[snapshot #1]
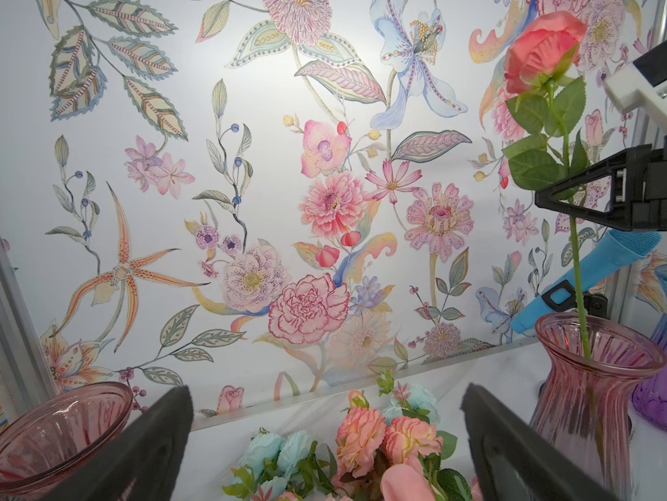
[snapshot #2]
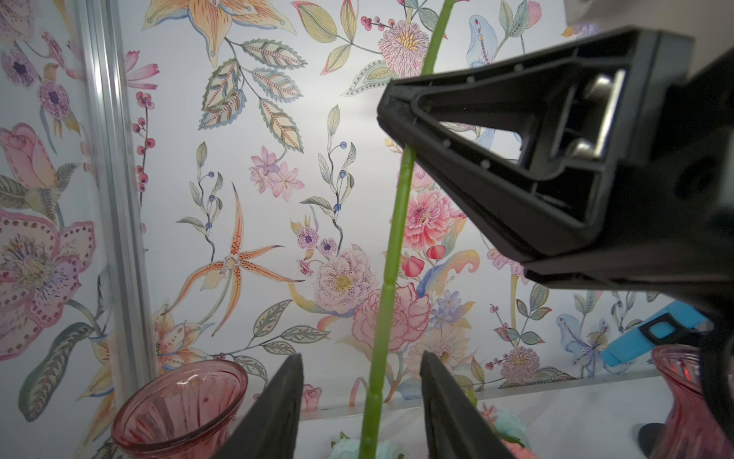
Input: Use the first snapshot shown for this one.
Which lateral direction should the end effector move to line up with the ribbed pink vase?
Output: right
